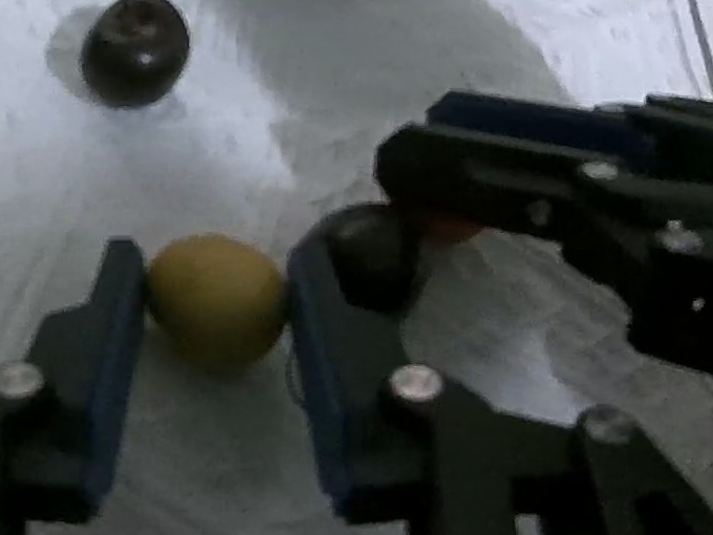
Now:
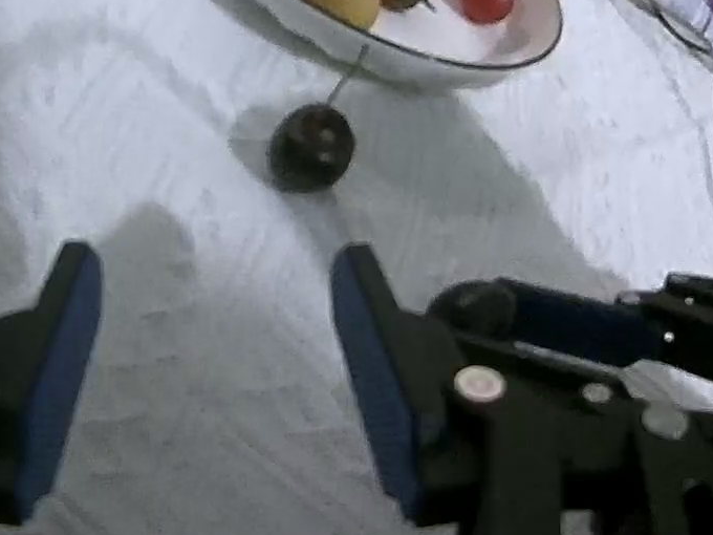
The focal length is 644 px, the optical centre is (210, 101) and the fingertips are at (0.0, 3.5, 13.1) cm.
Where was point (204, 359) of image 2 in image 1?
[0, 326]
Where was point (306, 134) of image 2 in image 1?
[123, 32]
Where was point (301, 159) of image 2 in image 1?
[117, 63]
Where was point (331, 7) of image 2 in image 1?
out of view
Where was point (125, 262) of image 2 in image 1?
out of view
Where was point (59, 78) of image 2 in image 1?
out of view
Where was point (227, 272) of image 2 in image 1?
[31, 212]
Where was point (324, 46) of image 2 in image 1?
out of view
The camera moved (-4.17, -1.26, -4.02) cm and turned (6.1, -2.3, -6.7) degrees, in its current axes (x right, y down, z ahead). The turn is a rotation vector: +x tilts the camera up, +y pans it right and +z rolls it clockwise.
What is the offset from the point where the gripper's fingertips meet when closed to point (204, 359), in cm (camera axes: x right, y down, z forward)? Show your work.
Match in image 1: (0, 326)
Lens distortion: too large to triangulate
Depth ~ 15.4 cm
Right of the camera ~ -0.1 cm
Down from the camera ~ 6.5 cm
From the fingertips = (right, down, depth) - fingertips = (-0.1, 6.5, 15.4) - (0.0, 3.5, 13.1) = (-0.1, 3.0, 2.3) cm
Between the fingers? no
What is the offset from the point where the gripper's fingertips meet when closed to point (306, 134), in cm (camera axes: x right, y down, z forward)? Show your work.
Match in image 1: (123, 32)
Lens distortion: small
Corrected for the turn = (123, 32) rotated by (-6.1, 2.3, 6.7) degrees = (154, 93)
Parallax in x = 154 - 306 = -152 px
Pixels from centre = 154 - 210 = -56 px
Depth = (focal length * move right - pixels from centre * move ahead) / parallax = (644 * (-4.17) - (-56) * (-4.02)) / (-152) = (-2685.48 - 225.12) / (-152) = -2910.6 / (-152) = 19.1 cm
Right of the camera = (x - centre x) * depth / focal length = (306 - 210) * 19.1 / 644 = 2.8 cm
Down from the camera = (y - centre y) * depth / focal length = (134 - 101) * 19.1 / 644 = 1.0 cm
From the fingertips = (right, down, depth) - fingertips = (2.8, 1.0, 19.1) - (0.0, 3.5, 13.1) = (2.8, -2.5, 6.0) cm
Between the fingers? no
